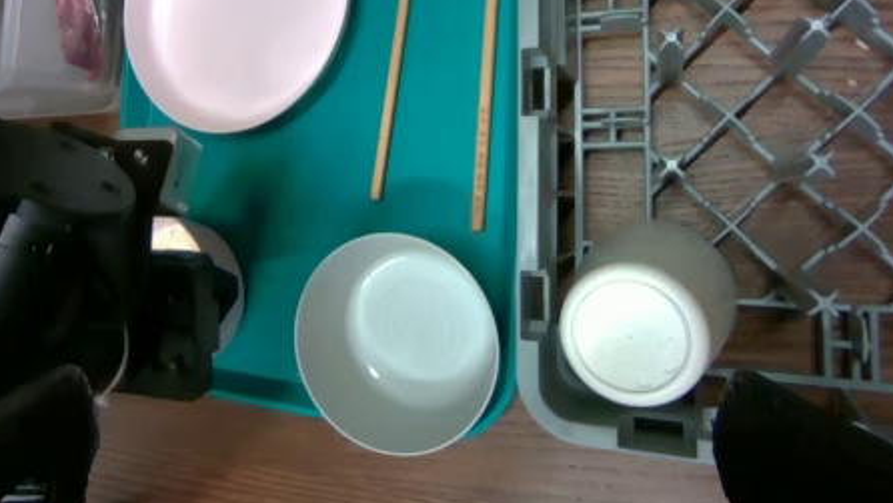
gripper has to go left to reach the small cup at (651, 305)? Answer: No.
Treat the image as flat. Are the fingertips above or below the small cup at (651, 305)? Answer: Below.
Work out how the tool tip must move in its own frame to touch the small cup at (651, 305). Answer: 9.1 centimeters right, 7.5 centimeters down and 12.5 centimeters forward.
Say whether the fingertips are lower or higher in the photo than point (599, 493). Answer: Higher.
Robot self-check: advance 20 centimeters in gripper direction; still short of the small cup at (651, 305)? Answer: No.
